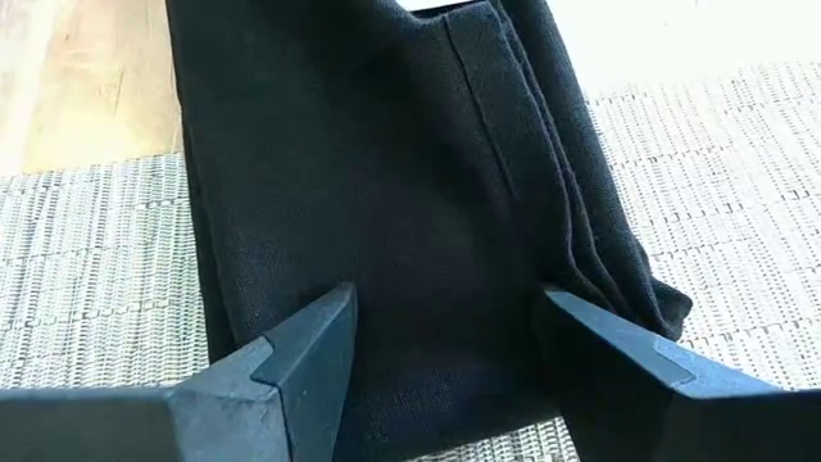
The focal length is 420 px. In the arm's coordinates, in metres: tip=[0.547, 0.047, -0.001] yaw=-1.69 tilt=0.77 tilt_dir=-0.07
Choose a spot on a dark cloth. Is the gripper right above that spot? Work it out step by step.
Dark cloth: pixel (400, 173)
Where the gripper would land: (450, 302)
Error right in the image ≈ -0.013 m
Error up in the image ≈ 0.037 m
Image right, in the arm's axes = (cos(yaw), sin(yaw)) = (cos(-1.69), sin(-1.69)) = (-0.119, -0.993)
Image up, in the arm's axes = (-sin(yaw), cos(yaw)) = (0.993, -0.119)
Move = error right × image right + error up × image up = -0.013 × (-0.119, -0.993) + 0.037 × (0.993, -0.119) = (0.038, 0.009) m
Goal = tip + move = (0.547, 0.047) + (0.038, 0.009) = (0.585, 0.056) m
Length of the move = √(0.038² + 0.009²) = 0.039 m
Lined up (within 0.02 m)? 0.039 ≥ 0.02, so no
